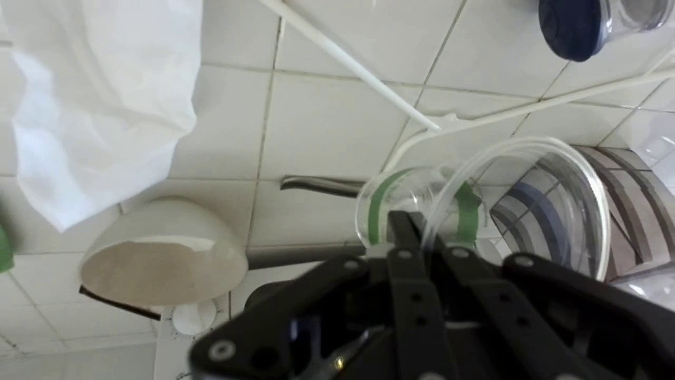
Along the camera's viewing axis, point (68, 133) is 9.1 inches out.
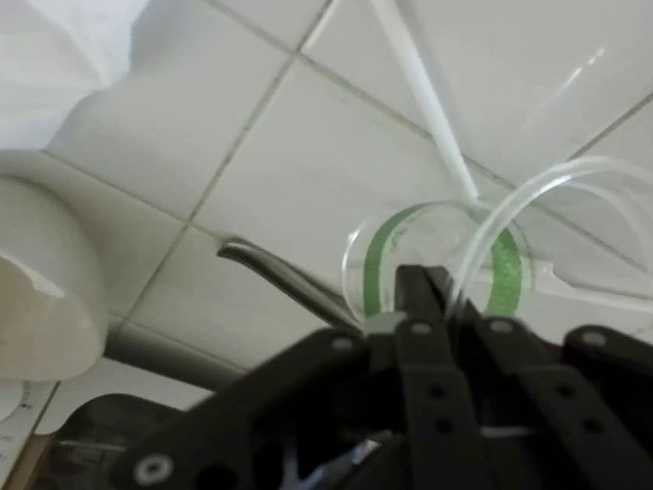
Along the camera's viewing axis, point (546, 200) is 9.5 inches out.
